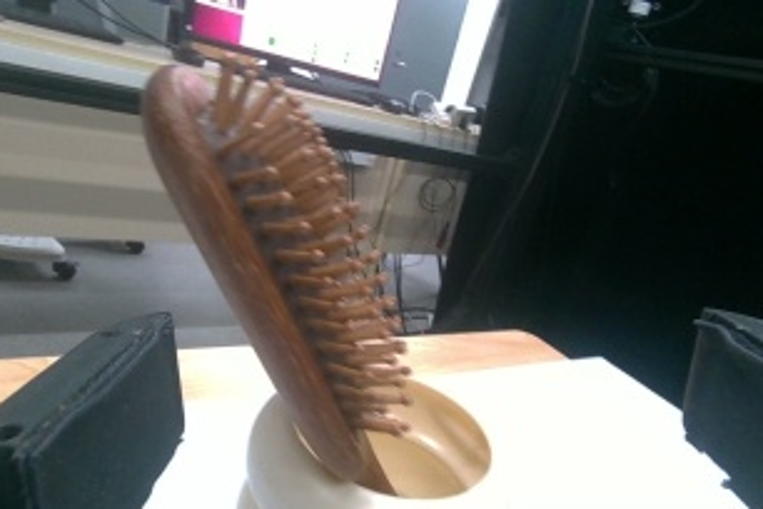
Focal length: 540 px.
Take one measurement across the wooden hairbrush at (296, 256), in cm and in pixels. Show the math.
Actual size ≈ 10.7 cm
Edge pixels: (194, 70), (393, 433)
Size in pixels = √((393 − 194)² + (433 − 70)²) = 414 px
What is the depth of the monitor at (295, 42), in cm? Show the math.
Actual size ≈ 58.2 cm
Edge pixels: (195, 42), (387, 42)
Size in pixels = 387 − 195 = 192 px
Distance from the camera = focal length × actual size / size in pixels = 540 × 58.2 / 192 = 163.7 cm
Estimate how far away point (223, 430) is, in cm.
32.8
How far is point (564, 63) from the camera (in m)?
1.277
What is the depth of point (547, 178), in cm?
137.0
